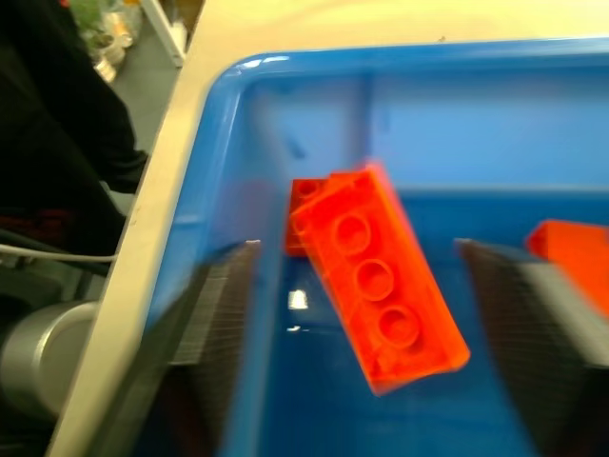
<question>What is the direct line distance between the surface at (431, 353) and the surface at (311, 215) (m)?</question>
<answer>Somewhere around 0.056 m.</answer>
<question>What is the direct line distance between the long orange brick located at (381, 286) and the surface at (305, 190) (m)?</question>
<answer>Somewhere around 0.052 m.</answer>
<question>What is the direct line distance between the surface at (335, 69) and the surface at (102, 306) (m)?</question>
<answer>Somewhere around 0.127 m.</answer>
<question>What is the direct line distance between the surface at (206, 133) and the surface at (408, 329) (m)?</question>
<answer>Somewhere around 0.083 m.</answer>
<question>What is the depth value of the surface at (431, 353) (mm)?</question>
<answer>Close to 105 mm.</answer>
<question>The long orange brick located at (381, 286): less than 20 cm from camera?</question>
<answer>yep</answer>
